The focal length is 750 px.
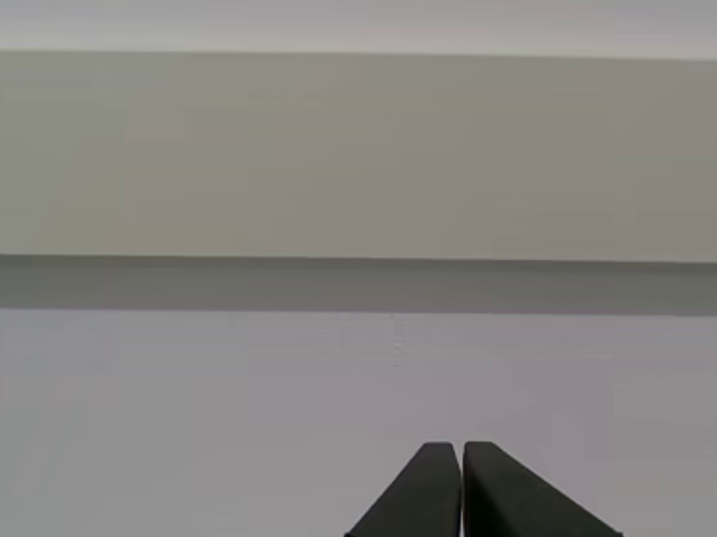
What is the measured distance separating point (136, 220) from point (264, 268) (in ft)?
0.295

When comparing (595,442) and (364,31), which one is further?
(595,442)

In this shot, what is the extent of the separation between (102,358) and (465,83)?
31.0 centimetres

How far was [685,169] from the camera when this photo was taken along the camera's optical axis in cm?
45.2

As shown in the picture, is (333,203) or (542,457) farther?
(542,457)

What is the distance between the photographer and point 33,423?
0.547 meters

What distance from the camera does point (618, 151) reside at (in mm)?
452

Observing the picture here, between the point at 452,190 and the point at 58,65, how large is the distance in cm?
24.0

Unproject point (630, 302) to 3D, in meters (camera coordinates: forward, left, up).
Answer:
(0.516, -0.189, -0.024)

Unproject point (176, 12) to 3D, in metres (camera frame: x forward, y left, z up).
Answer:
(0.464, 0.107, 0.150)

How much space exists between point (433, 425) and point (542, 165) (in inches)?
8.01

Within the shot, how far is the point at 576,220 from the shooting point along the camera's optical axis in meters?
0.462

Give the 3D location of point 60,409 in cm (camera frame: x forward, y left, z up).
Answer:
(54.4, 21.7, -10.3)

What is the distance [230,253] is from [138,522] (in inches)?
9.46

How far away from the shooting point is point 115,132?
18.05 inches

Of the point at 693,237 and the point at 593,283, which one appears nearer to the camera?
the point at 693,237

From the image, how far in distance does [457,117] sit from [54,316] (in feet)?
1.004

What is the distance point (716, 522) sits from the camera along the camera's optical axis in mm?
555

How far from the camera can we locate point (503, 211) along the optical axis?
46.1cm

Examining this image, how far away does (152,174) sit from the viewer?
0.463m

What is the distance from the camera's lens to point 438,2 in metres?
0.457
